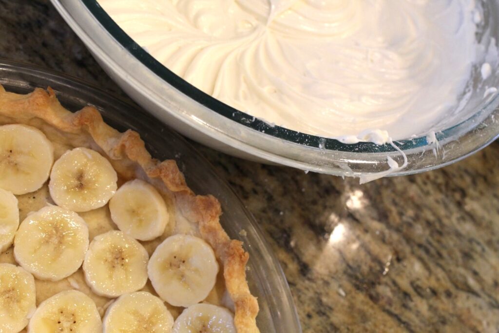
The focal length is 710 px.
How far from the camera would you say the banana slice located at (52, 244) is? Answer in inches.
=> 11 in
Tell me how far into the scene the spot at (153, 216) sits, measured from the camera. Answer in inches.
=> 12 in
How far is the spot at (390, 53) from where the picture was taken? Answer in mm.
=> 337 mm
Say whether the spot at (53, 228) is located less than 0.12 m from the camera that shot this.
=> nope
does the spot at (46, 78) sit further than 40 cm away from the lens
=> nope
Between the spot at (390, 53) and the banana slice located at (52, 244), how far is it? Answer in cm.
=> 18 cm
